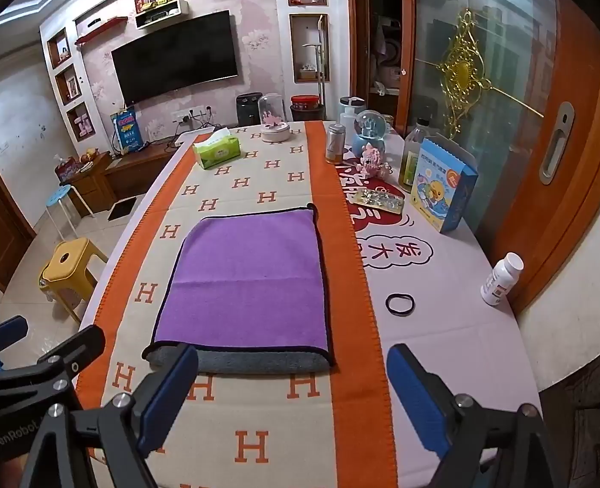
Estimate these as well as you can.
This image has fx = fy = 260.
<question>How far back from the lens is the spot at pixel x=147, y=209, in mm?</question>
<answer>It's roughly 648 mm from the lens.</answer>
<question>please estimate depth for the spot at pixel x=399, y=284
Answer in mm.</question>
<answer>Somewhere near 435 mm.</answer>
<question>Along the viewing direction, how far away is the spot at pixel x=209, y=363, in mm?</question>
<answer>It's 330 mm away.</answer>
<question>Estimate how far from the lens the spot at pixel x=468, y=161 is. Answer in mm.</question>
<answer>Looks like 420 mm.</answer>
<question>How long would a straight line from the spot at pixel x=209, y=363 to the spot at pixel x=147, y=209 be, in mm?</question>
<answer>Around 516 mm, point to point.</answer>
